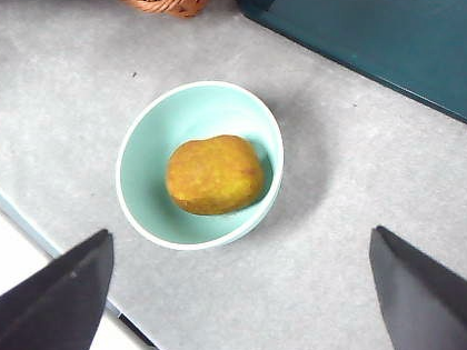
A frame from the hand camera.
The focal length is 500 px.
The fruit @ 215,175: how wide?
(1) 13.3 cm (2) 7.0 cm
(2) 7.0 cm
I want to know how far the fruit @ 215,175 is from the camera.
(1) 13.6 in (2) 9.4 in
(1) 13.6 in
